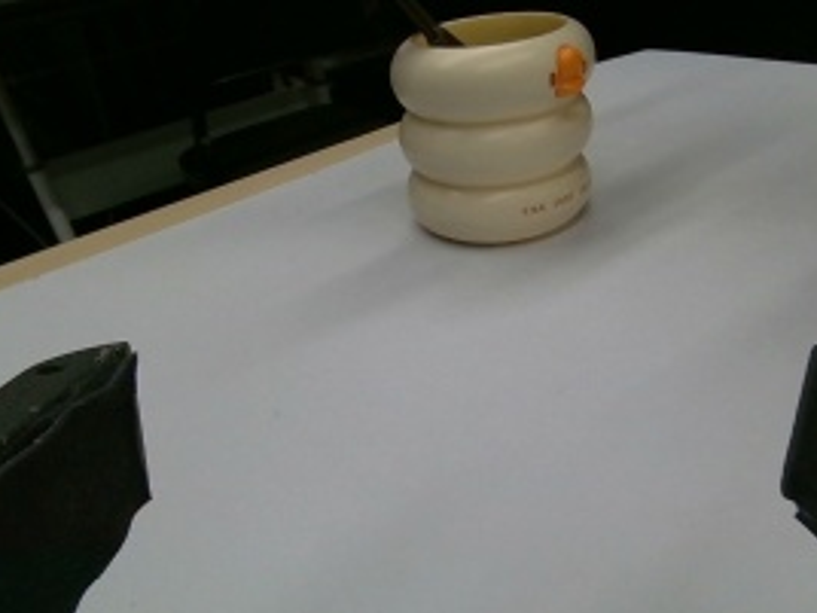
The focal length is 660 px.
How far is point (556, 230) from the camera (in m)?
0.37
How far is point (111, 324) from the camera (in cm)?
34.4
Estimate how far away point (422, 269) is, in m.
0.35
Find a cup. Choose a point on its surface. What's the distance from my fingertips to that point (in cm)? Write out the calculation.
Where the fingertips would meet: pixel (476, 378), depth ≈ 11.2 cm
Cup: pixel (492, 129), depth ≈ 32.1 cm
Ahead = object depth - fingertip depth = 32.1 - 11.2 = 20.9 cm
Right of the fingertips ≈ 2.6 cm
Down from the fingertips ≈ -11.7 cm
Straight-line distance = √(ahead² + right² + down²) = √(20.9² + 2.6² + (-11.7)²) = 24.1 cm
